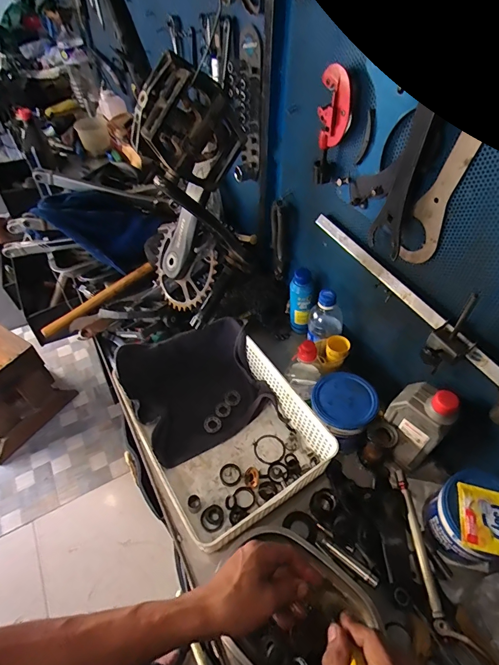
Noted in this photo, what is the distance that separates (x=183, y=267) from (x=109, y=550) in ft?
3.910

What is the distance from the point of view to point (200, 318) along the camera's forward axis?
1.875 ft

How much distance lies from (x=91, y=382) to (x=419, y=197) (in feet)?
5.550

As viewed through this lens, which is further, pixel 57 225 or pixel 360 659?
pixel 57 225

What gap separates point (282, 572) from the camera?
44.0cm

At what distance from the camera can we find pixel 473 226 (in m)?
0.429

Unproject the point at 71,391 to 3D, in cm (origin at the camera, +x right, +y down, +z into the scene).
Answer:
(-79.2, 26.1, 165.6)

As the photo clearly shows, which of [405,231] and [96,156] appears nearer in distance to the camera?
[405,231]

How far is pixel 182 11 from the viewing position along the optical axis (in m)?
0.824

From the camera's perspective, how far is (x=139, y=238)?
86.7 centimetres

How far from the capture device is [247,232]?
2.900 ft

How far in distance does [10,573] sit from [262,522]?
47.15 inches

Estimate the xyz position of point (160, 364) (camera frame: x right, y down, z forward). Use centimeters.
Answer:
(-16.2, 5.8, 68.2)

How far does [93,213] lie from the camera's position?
2.747 ft

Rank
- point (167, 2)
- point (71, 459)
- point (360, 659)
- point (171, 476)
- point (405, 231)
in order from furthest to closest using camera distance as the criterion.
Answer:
point (71, 459) > point (167, 2) > point (171, 476) > point (405, 231) > point (360, 659)

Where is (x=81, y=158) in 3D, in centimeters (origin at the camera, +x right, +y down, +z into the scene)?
(-60.6, -62.7, 134.3)

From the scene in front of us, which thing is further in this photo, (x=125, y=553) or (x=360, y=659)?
(x=125, y=553)

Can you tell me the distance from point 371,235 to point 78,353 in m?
1.666

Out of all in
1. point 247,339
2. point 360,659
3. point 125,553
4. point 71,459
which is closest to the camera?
point 360,659

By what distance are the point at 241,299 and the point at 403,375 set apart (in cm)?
37.1

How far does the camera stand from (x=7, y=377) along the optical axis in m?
1.329

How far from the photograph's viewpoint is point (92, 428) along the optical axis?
5.179 feet

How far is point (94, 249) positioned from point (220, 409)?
0.454 m
